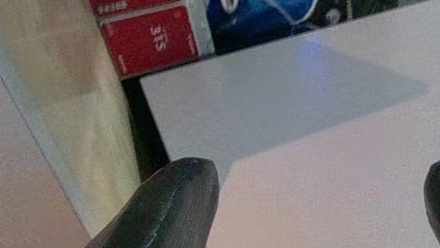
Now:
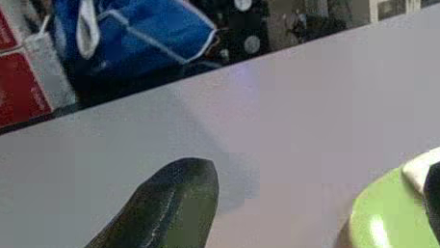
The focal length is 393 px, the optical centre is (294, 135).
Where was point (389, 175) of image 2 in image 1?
out of view
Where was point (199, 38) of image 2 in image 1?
[306, 3]
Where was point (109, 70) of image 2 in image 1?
[237, 26]
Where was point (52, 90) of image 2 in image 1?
[200, 39]
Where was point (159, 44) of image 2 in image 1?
[277, 6]
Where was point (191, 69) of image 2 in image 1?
[297, 30]
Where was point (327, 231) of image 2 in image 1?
out of view
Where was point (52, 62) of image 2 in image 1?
[202, 15]
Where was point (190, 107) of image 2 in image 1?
[331, 48]
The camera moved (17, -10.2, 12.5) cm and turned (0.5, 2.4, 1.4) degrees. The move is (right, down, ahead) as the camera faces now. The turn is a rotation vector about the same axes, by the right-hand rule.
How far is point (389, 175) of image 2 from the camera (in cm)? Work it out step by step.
Same point in image 1: out of view, so can't triangulate
Depth: about 29.3 cm
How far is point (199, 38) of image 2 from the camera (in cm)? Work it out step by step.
Same point in image 1: (306, 3)
Lens distortion: small
Without the rotation = (306, 3) rotated by (-0.5, -2.4, -1.4) degrees = (286, 7)
Parallax in x = 286 - 199 = 87 px
Pixels from centre = 286 - 294 = -8 px
Depth = (focal length * move right - pixels from centre * move ahead) / parallax = (393 * 17 - (-8) * 12.5) / 87 = (6681 - (-100)) / 87 = 6781 / 87 = 77.9 cm
